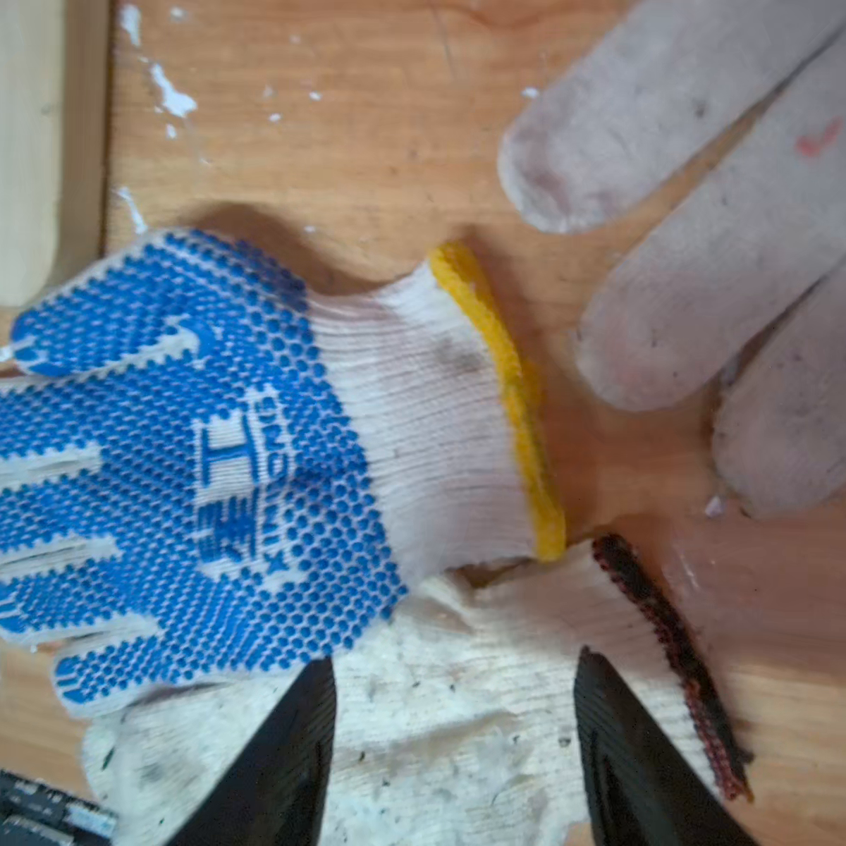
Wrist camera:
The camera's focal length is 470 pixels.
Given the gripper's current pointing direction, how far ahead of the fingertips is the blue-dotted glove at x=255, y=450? 55 mm
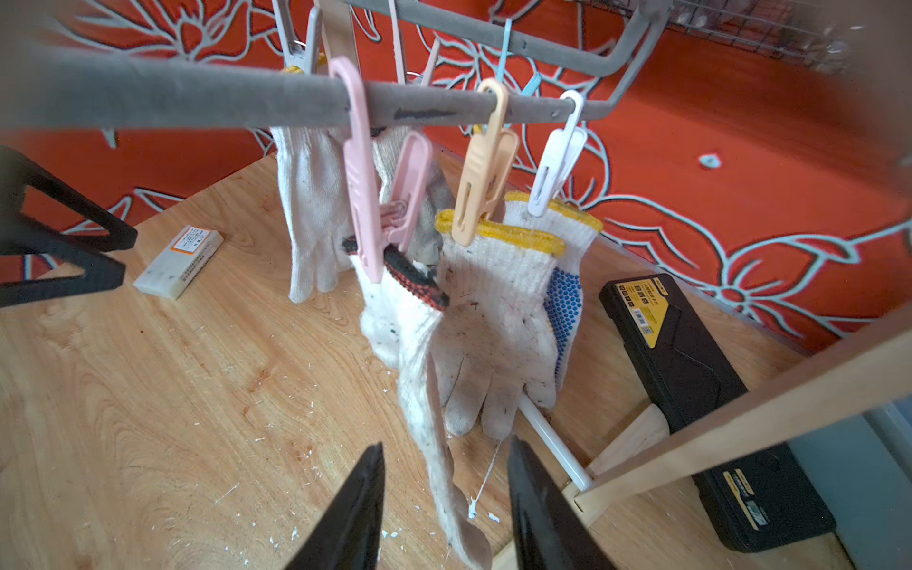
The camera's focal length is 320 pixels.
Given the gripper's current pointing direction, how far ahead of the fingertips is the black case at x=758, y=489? 108 mm
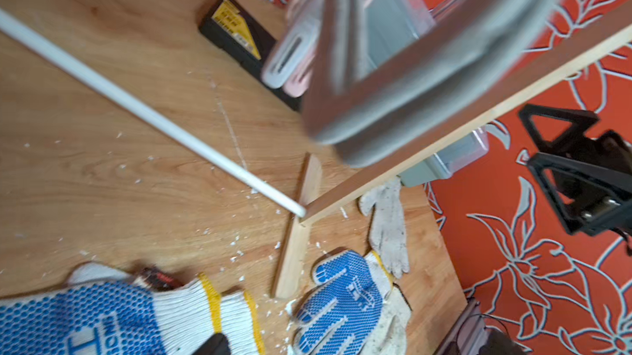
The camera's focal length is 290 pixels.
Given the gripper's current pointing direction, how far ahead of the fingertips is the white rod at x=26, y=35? 220 mm
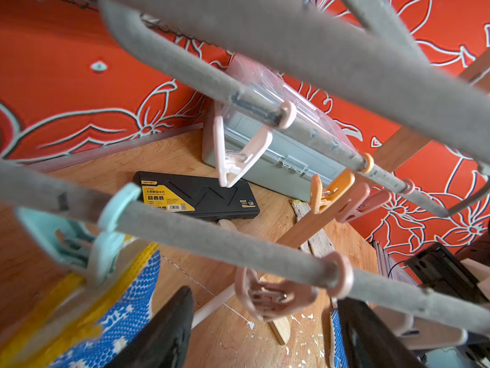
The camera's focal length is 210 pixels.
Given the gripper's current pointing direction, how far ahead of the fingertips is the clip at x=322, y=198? 95 mm
